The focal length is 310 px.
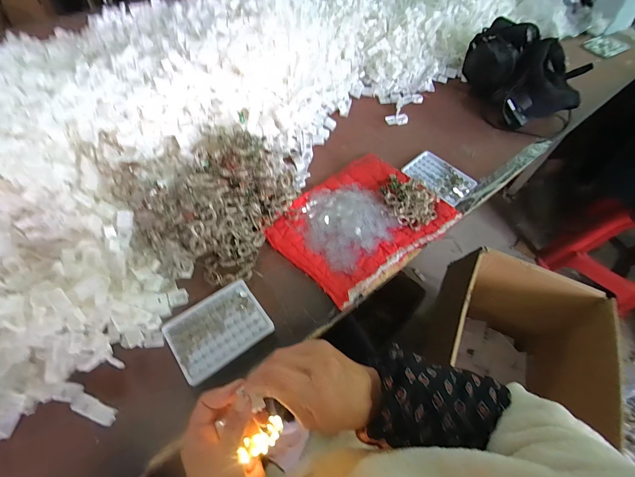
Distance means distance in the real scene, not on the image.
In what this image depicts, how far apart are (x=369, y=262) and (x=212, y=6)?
629 millimetres

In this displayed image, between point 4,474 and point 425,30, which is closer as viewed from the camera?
point 4,474

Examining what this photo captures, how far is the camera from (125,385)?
408mm

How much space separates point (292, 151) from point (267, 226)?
0.659ft

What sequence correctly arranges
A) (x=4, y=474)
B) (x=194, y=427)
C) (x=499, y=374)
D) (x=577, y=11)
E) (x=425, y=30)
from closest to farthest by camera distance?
(x=194, y=427) < (x=4, y=474) < (x=425, y=30) < (x=499, y=374) < (x=577, y=11)

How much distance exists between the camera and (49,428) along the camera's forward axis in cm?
38.0

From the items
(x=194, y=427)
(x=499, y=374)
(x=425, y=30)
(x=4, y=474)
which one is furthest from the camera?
(x=499, y=374)

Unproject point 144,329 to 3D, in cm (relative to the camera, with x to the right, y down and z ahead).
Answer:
(-24.7, 13.0, 44.4)

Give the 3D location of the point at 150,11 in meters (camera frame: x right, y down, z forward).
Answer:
(-0.394, -0.536, 0.730)

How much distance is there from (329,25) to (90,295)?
795mm

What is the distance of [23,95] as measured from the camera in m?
0.46

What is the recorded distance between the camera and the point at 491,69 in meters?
0.79

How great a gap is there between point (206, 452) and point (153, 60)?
66.0 centimetres

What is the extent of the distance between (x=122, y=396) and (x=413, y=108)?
825 millimetres

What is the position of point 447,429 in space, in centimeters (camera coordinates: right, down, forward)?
(12.6, 18.5, 30.0)

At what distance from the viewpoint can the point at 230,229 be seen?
1.683ft

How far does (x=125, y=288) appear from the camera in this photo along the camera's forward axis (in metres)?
0.45

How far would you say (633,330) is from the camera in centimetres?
124.8

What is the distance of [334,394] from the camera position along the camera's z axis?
0.889 feet

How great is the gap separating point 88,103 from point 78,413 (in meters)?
0.46

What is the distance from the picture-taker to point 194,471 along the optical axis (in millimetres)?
280

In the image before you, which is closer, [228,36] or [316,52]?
[228,36]

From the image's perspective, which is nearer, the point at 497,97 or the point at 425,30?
the point at 497,97
